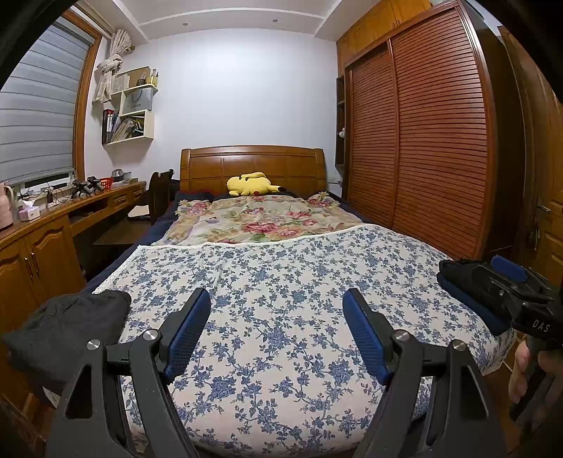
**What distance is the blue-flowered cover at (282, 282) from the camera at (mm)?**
682 millimeters

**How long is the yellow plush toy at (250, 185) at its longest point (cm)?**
37.6 centimeters

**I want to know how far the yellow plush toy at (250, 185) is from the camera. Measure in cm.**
180.0 centimeters

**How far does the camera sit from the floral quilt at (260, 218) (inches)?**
54.1 inches

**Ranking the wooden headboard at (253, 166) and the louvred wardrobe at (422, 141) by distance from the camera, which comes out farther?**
the wooden headboard

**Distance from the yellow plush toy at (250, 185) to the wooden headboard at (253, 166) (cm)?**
27.0 centimeters

